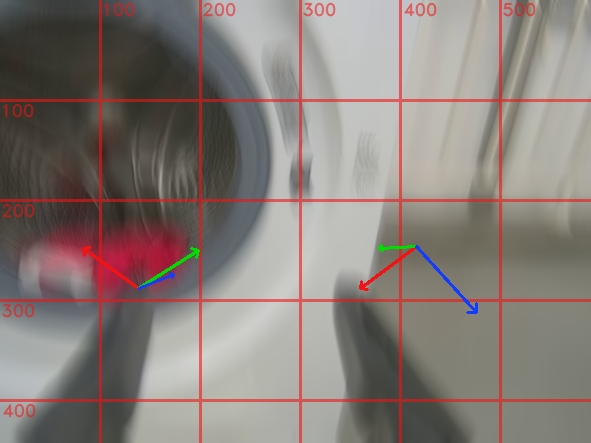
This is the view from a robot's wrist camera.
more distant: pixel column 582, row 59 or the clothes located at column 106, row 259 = pixel column 582, row 59
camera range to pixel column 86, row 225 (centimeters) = 79
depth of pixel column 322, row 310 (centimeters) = 54
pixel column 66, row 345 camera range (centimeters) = 47
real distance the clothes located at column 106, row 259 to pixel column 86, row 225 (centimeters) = 32
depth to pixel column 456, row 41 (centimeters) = 165
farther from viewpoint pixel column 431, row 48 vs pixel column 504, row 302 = pixel column 431, row 48
